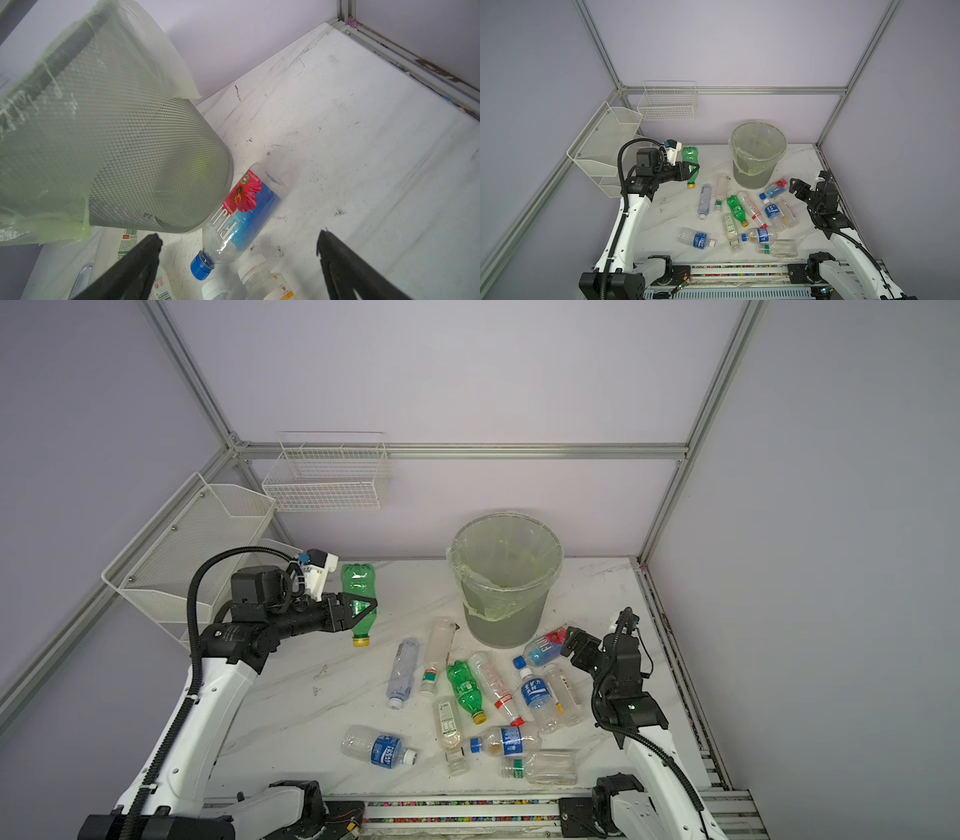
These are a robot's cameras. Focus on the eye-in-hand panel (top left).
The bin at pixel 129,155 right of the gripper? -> no
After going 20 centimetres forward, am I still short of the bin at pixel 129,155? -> no
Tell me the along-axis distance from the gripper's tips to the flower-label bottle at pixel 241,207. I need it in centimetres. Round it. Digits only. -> 11
